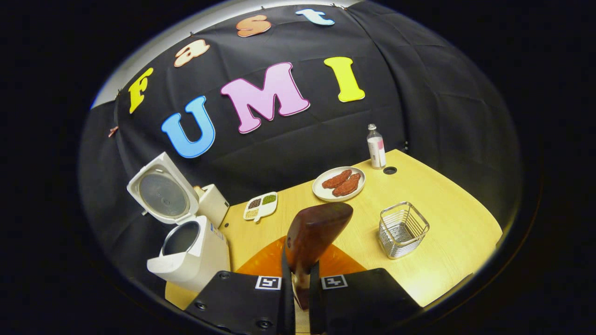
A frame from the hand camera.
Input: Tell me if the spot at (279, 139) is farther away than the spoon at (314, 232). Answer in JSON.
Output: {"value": true}
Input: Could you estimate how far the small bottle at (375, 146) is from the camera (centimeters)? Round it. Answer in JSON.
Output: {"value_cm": 51}
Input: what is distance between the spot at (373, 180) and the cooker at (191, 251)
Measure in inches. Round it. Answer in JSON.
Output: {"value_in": 24}
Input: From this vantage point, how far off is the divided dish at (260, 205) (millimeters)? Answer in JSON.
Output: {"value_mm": 590}
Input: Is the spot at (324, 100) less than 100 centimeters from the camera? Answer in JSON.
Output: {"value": true}
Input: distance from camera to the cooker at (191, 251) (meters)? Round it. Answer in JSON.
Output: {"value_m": 0.23}
